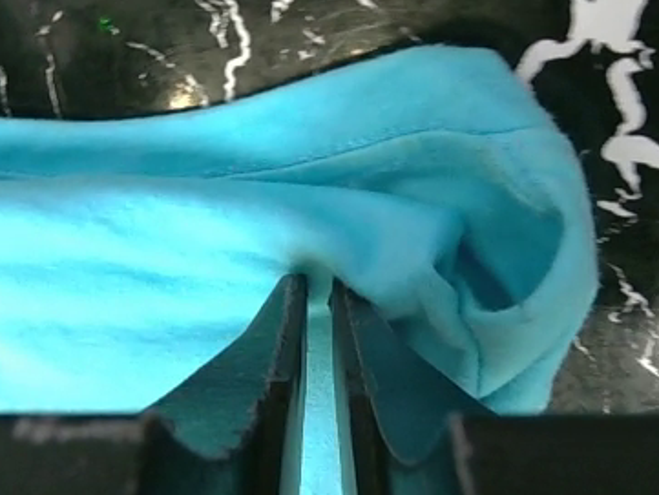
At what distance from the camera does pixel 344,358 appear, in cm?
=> Somewhere near 10.7cm.
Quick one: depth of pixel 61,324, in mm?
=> 175mm, roughly.
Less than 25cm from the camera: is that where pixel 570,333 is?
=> Yes.
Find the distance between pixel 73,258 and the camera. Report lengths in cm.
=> That's 16.3cm.
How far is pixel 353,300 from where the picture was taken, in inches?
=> Depth: 5.1in.
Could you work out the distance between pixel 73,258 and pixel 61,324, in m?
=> approx 0.021m
